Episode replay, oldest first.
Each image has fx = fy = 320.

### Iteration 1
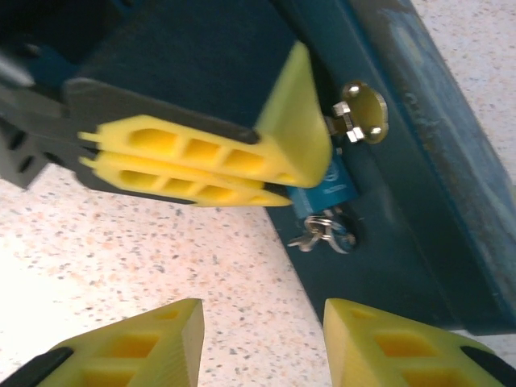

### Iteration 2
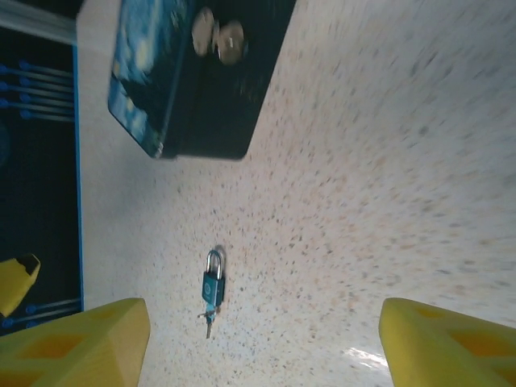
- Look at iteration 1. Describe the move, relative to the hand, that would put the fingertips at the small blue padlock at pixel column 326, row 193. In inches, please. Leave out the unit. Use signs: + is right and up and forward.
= 0.8, 1.1, 0.9
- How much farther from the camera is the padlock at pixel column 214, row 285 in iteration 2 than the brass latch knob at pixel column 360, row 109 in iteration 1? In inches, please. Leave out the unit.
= 7.0
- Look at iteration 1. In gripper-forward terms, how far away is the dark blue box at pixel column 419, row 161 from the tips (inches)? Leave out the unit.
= 0.8
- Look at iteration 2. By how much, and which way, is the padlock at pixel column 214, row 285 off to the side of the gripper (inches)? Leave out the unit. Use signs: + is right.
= -1.6
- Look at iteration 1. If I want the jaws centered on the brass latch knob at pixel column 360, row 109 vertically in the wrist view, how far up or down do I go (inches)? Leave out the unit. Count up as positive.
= 2.1
